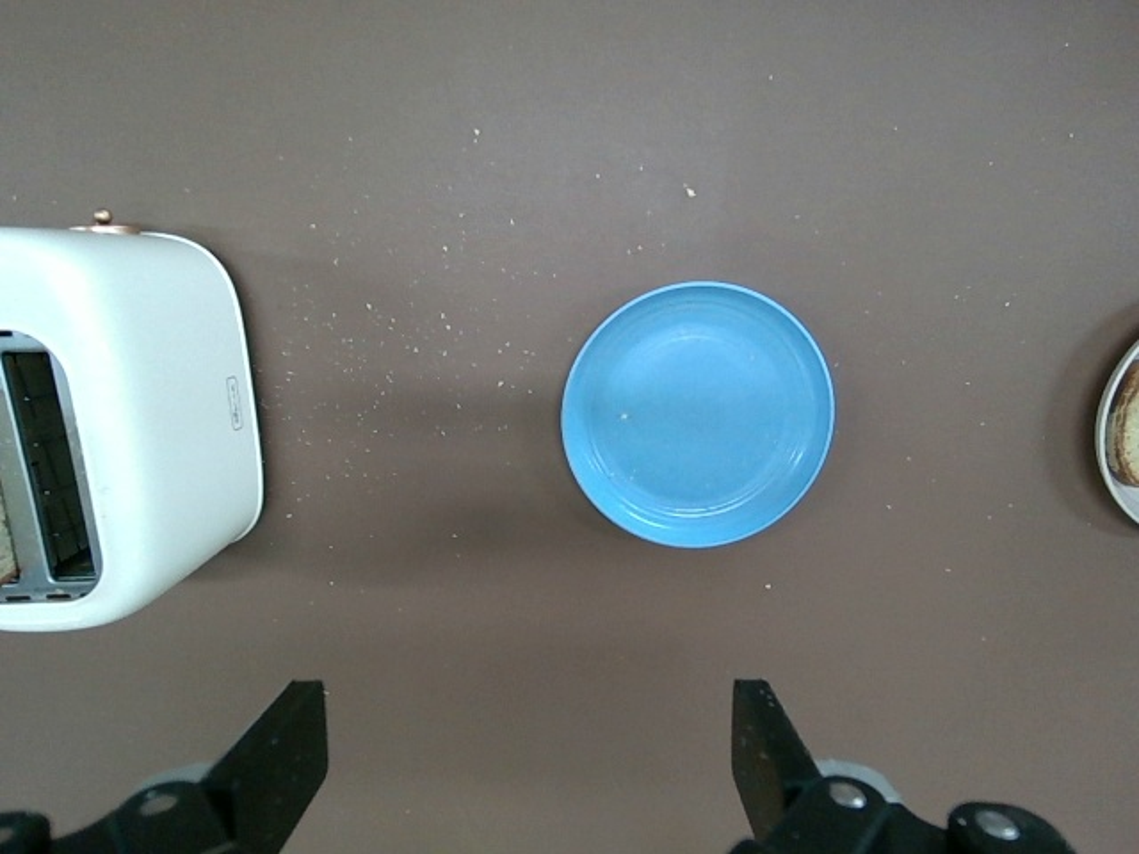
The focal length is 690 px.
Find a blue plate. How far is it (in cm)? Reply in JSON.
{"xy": [698, 404], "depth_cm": 51.6}
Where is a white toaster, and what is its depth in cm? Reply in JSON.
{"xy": [129, 413], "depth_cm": 36.7}
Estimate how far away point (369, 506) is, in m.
0.54
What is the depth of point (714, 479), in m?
0.53
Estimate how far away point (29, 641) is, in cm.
56.5
